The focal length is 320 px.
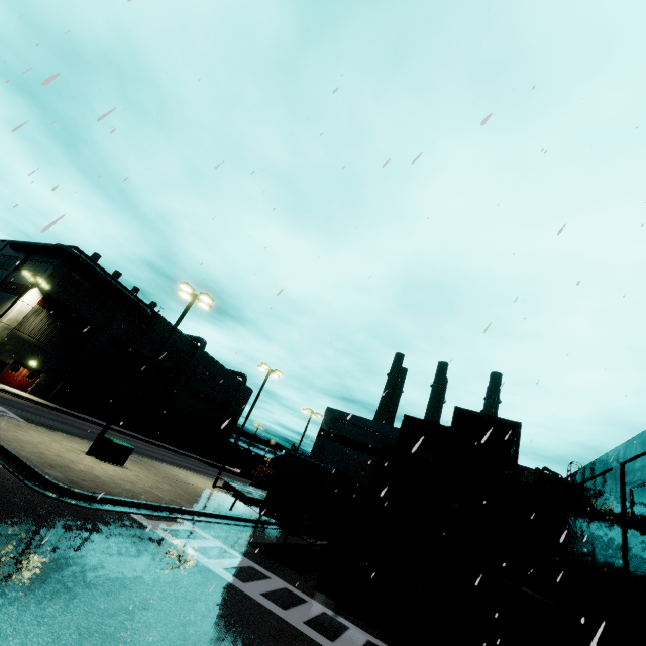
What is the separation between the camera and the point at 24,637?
164 inches

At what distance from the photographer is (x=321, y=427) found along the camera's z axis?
3541 cm

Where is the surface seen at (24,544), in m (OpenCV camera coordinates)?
(-5.79, 4.30, 6.27)

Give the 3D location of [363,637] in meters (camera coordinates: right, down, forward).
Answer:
(1.15, 8.87, 9.11)

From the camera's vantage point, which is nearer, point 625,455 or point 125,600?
point 125,600

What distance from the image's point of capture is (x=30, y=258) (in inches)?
1471

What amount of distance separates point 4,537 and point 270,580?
7.33 metres

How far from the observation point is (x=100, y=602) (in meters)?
5.55

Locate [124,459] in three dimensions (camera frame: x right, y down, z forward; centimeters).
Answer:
(-1022, 705, 1664)

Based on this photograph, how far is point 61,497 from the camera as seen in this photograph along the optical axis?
936cm

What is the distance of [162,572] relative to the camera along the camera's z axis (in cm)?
762

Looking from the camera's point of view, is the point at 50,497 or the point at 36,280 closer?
the point at 50,497

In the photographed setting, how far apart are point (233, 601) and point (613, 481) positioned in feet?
69.4

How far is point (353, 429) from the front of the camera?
34438 mm

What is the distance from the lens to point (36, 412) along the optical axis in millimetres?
24969

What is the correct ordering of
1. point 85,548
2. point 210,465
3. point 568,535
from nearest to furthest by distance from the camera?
point 85,548
point 568,535
point 210,465

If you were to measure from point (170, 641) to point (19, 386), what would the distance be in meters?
39.4

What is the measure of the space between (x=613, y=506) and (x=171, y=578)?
2281 cm

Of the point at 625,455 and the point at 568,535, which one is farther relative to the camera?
the point at 568,535

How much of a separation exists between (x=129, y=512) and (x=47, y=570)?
5597 millimetres

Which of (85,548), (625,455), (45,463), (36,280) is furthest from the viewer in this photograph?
(36,280)

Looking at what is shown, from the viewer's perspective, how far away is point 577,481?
2341cm

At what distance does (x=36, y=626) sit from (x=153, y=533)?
20.2 ft
